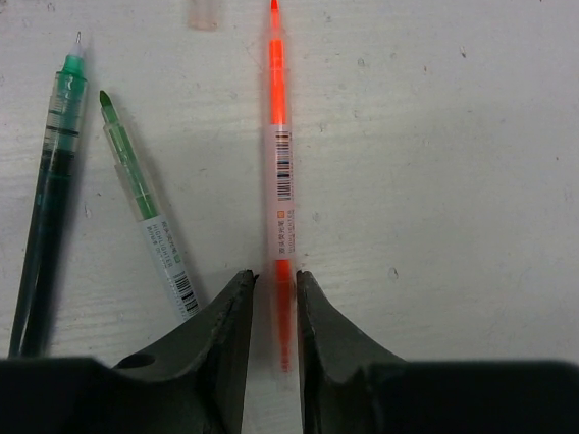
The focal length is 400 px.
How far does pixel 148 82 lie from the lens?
137 mm

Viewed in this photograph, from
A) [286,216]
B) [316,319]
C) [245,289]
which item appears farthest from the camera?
[286,216]

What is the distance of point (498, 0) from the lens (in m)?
0.156

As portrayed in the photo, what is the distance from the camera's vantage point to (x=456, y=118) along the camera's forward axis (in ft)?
0.520

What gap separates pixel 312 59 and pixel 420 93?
45 millimetres

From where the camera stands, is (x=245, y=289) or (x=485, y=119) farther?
(x=485, y=119)

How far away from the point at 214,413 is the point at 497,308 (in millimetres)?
152

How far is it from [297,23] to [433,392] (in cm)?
14.0

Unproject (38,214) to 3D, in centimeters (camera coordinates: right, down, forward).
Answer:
(-8.2, -0.1, 13.1)

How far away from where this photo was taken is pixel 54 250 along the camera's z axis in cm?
13.5

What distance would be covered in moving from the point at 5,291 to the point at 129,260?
0.042 metres

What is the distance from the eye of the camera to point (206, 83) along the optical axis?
0.141 m

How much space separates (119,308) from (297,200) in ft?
0.248

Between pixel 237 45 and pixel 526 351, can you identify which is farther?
pixel 526 351

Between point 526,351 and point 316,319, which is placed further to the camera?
point 526,351

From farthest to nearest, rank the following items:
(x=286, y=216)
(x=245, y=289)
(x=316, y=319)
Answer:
(x=286, y=216), (x=245, y=289), (x=316, y=319)

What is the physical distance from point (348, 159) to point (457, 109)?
0.050 metres

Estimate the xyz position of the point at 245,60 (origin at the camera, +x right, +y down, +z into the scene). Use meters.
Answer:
(-0.016, -0.056, 0.142)

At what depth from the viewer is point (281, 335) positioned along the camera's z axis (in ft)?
0.512

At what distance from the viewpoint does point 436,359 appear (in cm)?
17.0

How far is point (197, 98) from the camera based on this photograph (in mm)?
141

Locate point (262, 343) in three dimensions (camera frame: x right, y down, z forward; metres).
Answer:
(-0.010, 0.049, 0.156)

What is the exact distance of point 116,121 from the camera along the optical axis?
0.440 feet
